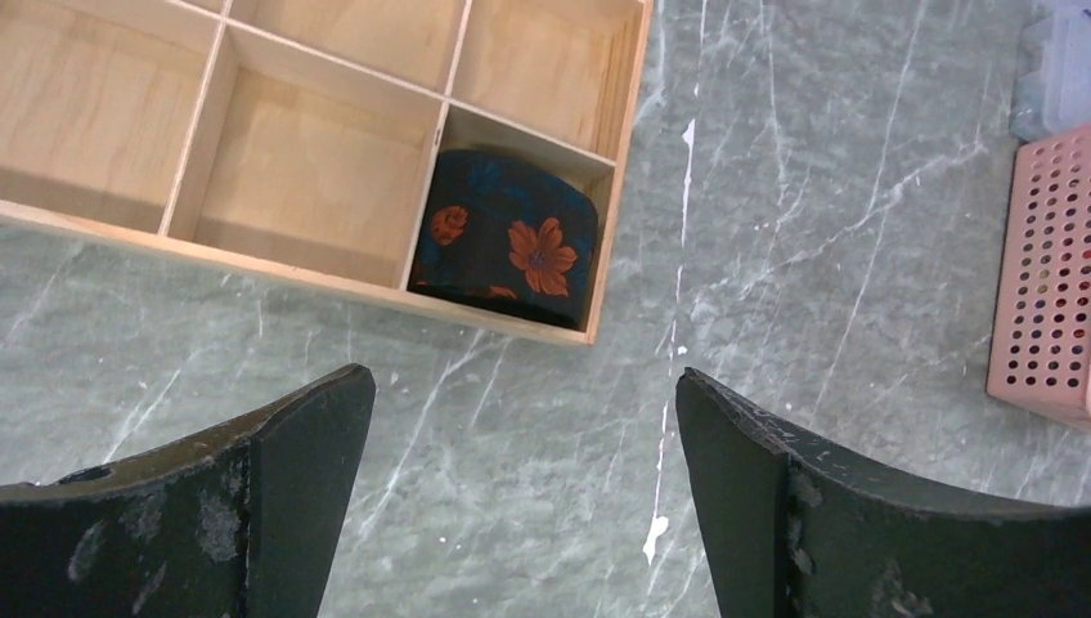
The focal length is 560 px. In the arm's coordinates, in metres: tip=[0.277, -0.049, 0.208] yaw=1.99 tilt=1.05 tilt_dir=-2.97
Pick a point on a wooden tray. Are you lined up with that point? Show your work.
Wooden tray: at (229, 129)
Where the gripper would land if lowered straight down: (403, 374)
Offset right in the image ≈ -0.100 m
Offset up in the image ≈ 0.132 m
Image right, in the arm's axes = (cos(yaw), sin(yaw)) = (cos(1.99), sin(1.99)) = (-0.407, 0.913)
Image up, in the arm's axes = (-sin(yaw), cos(yaw)) = (-0.913, -0.407)
Move = offset right * image right + offset up * image up = -0.100 * (-0.407, 0.913) + 0.132 * (-0.913, -0.407) = (-0.080, -0.145) m
Target = tip + move = (0.277, -0.049) + (-0.080, -0.145) = (0.197, -0.194) m
Length of the move = sqrt((-0.080)^2 + (-0.145)^2) = 0.166 m
Lined up (within 0.02 m)? 0.166 >= 0.02, so no
